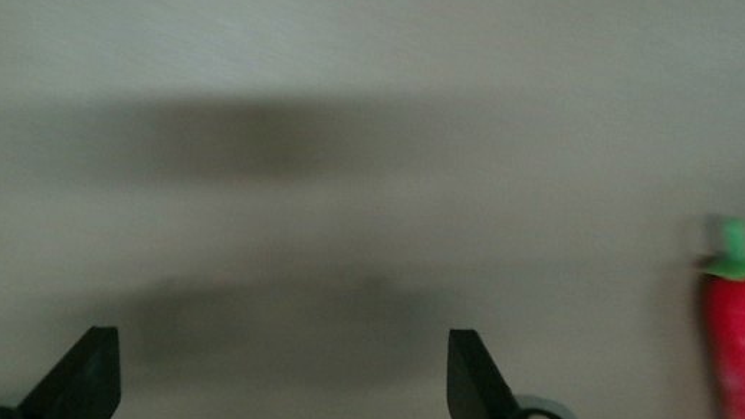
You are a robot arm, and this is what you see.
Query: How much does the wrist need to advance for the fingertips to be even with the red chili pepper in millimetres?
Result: 43
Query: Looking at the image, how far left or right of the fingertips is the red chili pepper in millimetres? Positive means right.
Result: 167
